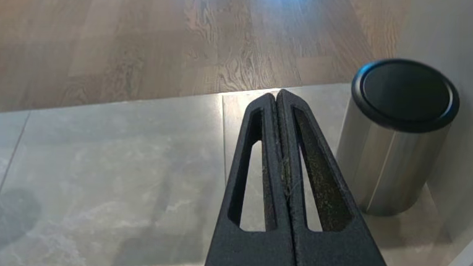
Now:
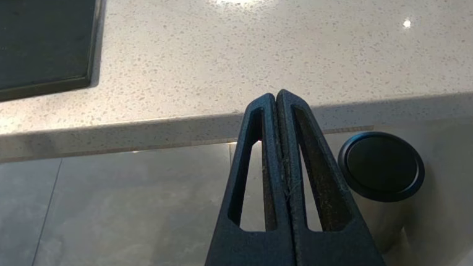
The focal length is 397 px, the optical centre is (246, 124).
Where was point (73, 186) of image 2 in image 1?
[40, 140]
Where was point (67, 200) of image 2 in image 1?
[32, 155]
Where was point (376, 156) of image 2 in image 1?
[399, 83]
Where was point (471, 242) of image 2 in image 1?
out of view
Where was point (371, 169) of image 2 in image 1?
[393, 96]
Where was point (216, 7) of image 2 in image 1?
out of view
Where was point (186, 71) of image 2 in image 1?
out of view
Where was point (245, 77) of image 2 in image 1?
out of view
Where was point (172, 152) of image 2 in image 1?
[156, 103]
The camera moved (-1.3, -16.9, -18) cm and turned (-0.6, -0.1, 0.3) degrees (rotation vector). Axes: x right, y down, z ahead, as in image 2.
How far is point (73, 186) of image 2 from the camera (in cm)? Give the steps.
Same point in image 1: (40, 140)
Lens distortion: small
Corrected for the turn = (40, 140) rotated by (0.6, 0.1, -0.3) degrees = (41, 137)
Shift in y = 137 - 186 = -49 px
Pixels from centre = 137 - 124 = 13 px
Depth = (focal length · move down - pixels from centre · move ahead) / shift = (397 · (-16.9) - 13 · (-18)) / (-49) = (-6709.3 - (-234)) / (-49) = -6475.3 / (-49) = 132.1 cm
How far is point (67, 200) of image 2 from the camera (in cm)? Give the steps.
Same point in image 1: (32, 155)
Lens distortion: small
Corrected for the turn = (32, 155) rotated by (0.6, 0.1, -0.3) degrees = (33, 152)
Shift in y = 152 - 200 = -48 px
Pixels from centre = 152 - 124 = 28 px
Depth = (focal length · move down - pixels from centre · move ahead) / shift = (397 · (-16.9) - 28 · (-18)) / (-48) = (-6709.3 - (-504)) / (-48) = -6205.3 / (-48) = 129.3 cm
